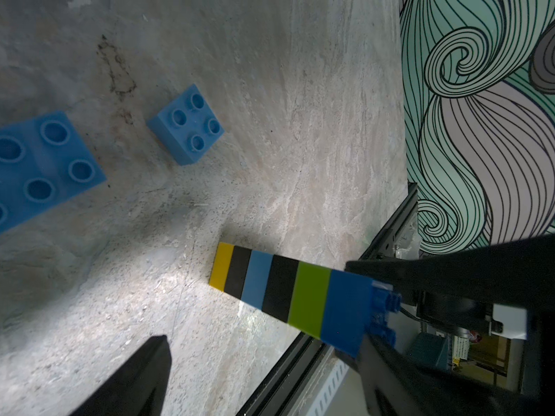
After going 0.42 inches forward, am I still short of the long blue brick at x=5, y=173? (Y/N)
Y
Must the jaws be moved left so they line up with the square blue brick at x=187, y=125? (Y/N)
Y
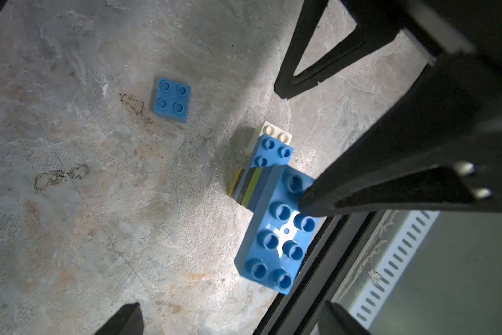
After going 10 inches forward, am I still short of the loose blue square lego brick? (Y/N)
N
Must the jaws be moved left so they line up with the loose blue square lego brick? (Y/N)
Y
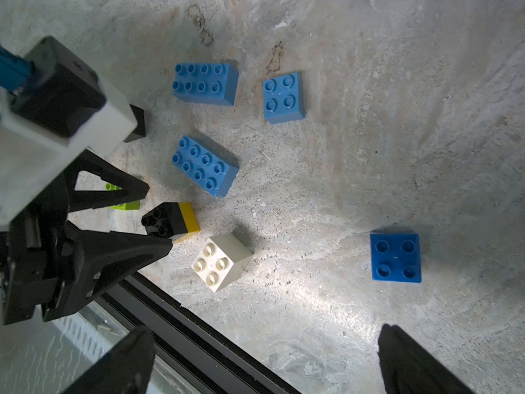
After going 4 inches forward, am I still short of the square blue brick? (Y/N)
N
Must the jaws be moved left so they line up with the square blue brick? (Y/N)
N
